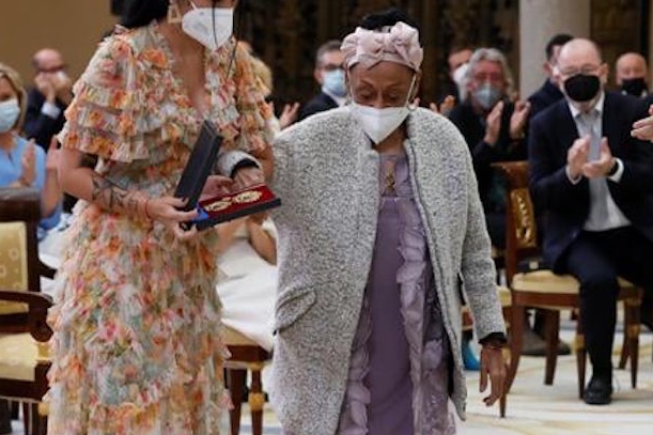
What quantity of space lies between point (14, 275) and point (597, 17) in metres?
10.4

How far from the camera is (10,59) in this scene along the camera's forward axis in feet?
66.5

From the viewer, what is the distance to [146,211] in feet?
16.8

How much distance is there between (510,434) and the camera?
8.93 meters

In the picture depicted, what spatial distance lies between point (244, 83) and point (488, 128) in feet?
20.0

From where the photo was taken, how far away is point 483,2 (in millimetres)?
18871

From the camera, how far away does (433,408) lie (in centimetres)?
540

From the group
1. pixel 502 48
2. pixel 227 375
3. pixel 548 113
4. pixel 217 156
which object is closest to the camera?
pixel 217 156

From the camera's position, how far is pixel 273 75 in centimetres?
1945

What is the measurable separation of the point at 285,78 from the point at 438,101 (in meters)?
1.62

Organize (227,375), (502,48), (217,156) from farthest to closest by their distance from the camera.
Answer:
(502,48) > (227,375) > (217,156)

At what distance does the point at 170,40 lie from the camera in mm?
5277

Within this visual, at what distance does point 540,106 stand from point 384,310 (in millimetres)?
5874

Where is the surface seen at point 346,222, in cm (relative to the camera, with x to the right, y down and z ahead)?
(5, 1, 537)

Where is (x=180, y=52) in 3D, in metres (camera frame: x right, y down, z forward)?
(-0.33, -0.37, 5.29)

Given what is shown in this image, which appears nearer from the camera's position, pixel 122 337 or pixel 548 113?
pixel 122 337

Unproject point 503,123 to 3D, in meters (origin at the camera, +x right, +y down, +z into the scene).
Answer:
(0.88, -0.47, 11.43)

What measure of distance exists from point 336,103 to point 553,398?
1831 mm

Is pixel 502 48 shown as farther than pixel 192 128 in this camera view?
Yes

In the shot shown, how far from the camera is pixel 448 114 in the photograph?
37.3 ft

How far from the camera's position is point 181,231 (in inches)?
200

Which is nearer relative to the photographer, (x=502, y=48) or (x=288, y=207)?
(x=288, y=207)

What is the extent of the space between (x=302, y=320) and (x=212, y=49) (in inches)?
26.2
